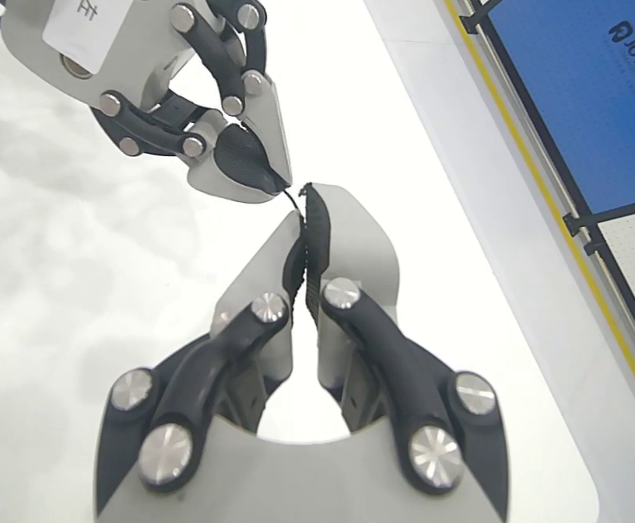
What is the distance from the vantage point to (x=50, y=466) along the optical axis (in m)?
0.24

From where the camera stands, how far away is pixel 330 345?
9.5 cm

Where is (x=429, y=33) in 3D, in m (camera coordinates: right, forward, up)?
(0.620, 1.748, 1.250)

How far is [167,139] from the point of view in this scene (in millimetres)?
153

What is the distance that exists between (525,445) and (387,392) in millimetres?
524

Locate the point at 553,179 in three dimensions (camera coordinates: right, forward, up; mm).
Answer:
(1375, 1996, 492)

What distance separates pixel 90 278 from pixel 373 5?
1894 mm

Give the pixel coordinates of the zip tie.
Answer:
(293, 197)

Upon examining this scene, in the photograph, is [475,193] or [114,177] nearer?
[114,177]

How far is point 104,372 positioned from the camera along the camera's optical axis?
0.26 meters

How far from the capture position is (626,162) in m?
1.73

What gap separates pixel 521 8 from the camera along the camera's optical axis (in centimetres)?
180.7

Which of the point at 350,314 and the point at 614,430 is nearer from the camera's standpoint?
the point at 350,314

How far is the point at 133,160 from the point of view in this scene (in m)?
0.30

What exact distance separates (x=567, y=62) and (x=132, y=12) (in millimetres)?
2373

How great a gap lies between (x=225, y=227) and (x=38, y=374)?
174 mm

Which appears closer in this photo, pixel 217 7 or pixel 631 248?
pixel 217 7

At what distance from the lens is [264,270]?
0.11 m
